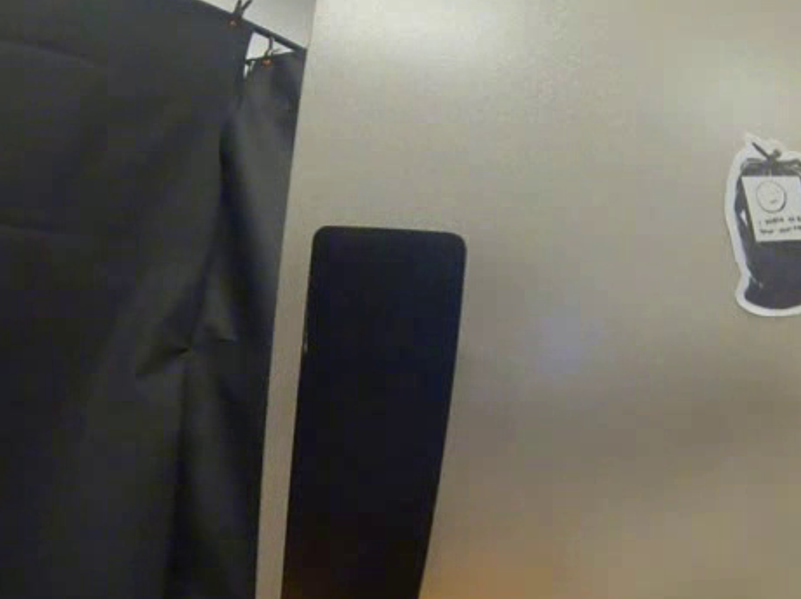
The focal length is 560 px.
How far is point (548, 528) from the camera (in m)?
0.151
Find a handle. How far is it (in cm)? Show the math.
Position in the image: (369, 464)
Edges: (290, 482), (437, 497)
Apparent span = √((437 − 290)² + (497 − 482)²) = 148 px
Actual span ≈ 3.5 cm
Distance from the camera = focal length × actual span ÷ apparent span = 560 × 3.5 ÷ 148 = 13.2 cm
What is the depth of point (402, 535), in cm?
12.3
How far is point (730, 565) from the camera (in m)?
0.127
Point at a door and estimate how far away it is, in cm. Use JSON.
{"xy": [695, 464], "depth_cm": 13.4}
